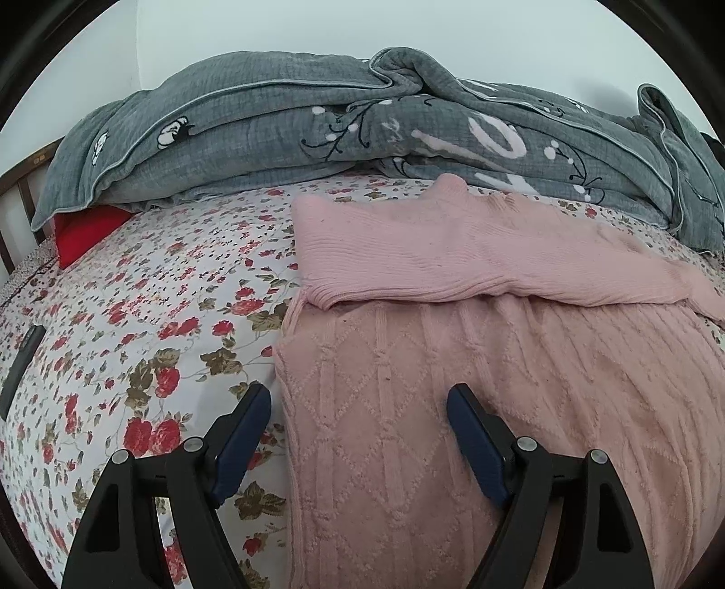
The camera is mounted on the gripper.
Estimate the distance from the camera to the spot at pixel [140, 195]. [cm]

41.3cm

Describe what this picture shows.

A pink knitted garment lies partly folded on a bed with a flowered sheet, with a bunched-up grey quilt behind it and two dark gripper fingers in the foreground.

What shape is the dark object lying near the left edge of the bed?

It is long, thin and straight, like a narrow bar.

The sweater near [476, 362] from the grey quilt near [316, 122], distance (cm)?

39.1cm

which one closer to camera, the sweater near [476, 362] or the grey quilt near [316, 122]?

the sweater

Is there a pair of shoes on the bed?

No, there are no shoes on the bed.

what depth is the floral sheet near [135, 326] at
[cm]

16.9cm

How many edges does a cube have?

Twelve edges

